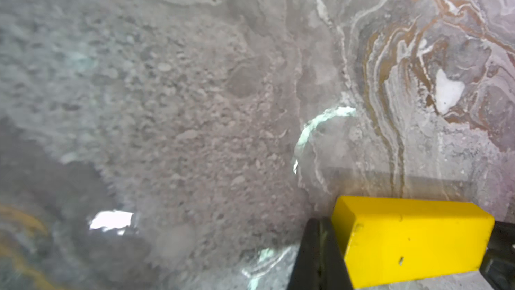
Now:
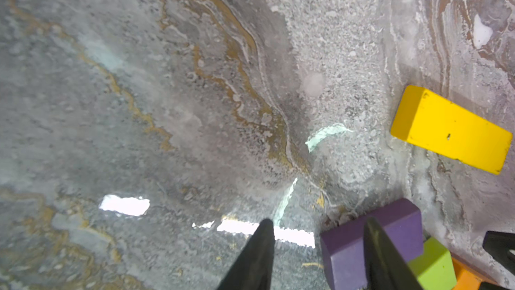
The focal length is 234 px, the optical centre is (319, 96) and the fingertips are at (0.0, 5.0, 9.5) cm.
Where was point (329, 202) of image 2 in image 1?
out of view
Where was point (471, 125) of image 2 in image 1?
[433, 232]
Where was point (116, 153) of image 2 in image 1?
out of view
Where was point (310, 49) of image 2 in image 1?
[157, 197]
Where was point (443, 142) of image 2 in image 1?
[394, 269]
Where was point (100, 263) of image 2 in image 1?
out of view
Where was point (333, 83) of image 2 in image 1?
[212, 229]
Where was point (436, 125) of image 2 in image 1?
[382, 255]
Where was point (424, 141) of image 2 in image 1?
[365, 280]
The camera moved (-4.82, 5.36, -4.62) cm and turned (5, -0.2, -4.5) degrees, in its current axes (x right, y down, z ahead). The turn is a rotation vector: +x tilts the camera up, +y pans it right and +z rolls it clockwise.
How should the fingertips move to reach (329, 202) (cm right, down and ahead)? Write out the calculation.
In image 1: out of view, so can't triangulate
Estimated depth: about 13.2 cm
Right of the camera: about 0.6 cm
Down from the camera: about 5.6 cm
Offset = (right, down, depth) - fingertips = (0.6, 5.6, 13.2) - (0.0, 5.0, 9.5) = (0.6, 0.6, 3.7) cm
Between the fingers? no
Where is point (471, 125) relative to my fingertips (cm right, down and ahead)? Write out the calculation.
In image 1: (433, 232)
Lens distortion: small
Corrected for the turn = (433, 232) rotated by (-5, 0.2, 4.5) degrees = (428, 270)
Shift in y = 270 - 125 = 145 px
Pixels from centre = 270 - 96 = 174 px
Depth = (focal length * move down - pixels from centre * move ahead) / shift = (234 * 5.36 - 174 * (-4.62)) / 145 = (1254.24 - (-803.88)) / 145 = 2058.12 / 145 = 14.2 cm
Right of the camera: about 9.3 cm
Down from the camera: about 1.6 cm
Offset = (right, down, depth) - fingertips = (9.3, 1.6, 14.2) - (0.0, 5.0, 9.5) = (9.3, -3.4, 4.7) cm
Between the fingers? no
